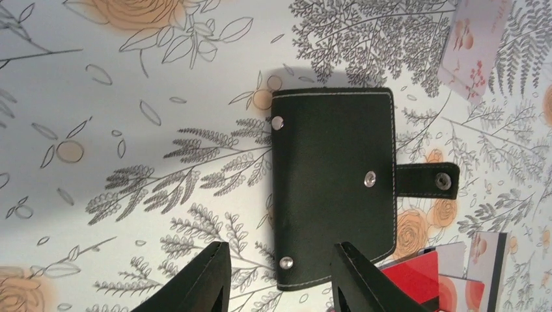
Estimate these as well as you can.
### Which way should the wrist camera pan, left or right, to push the red card seen at <413, 274> out of the image soonest? Return JSON.
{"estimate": "left"}

### Compared with the left side of the image, does the right side show more or less of the red card seen at <413, 274>? Return JSON.
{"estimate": "more"}

